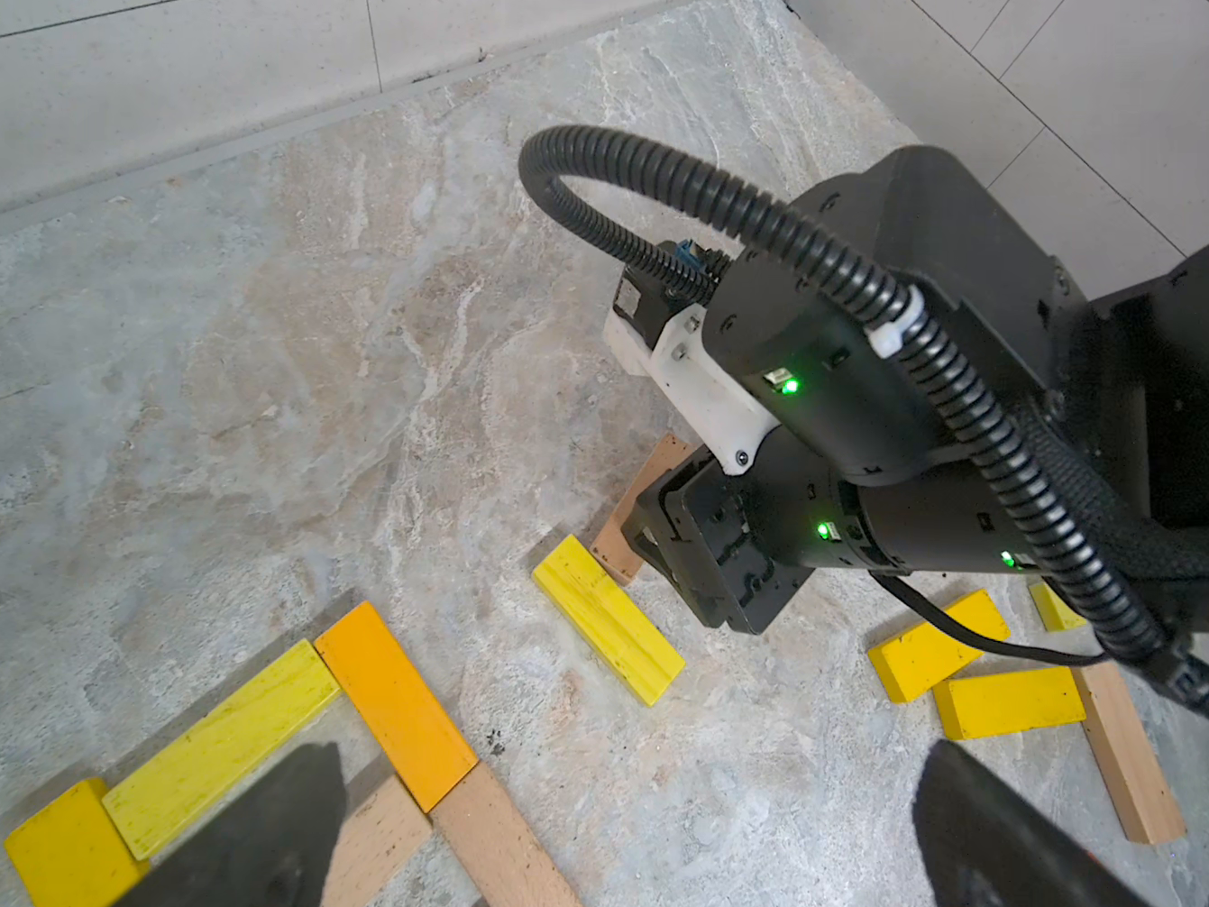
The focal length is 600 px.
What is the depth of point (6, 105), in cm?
32.5
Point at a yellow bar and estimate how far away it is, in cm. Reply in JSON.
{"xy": [68, 852], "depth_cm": 23.4}
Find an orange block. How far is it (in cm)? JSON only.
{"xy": [428, 750], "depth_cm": 27.2}
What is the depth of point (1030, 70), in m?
0.545
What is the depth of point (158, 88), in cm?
36.5
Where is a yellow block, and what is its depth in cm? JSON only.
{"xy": [158, 803], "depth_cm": 24.5}
